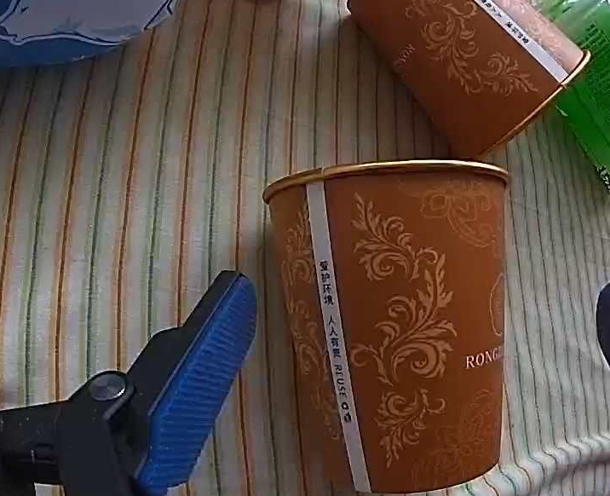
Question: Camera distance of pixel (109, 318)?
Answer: 142 millimetres.

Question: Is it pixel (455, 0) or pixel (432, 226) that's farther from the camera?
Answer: Pixel (455, 0).

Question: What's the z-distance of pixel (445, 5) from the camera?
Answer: 167 millimetres.

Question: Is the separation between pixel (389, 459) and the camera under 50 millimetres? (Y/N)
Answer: N.

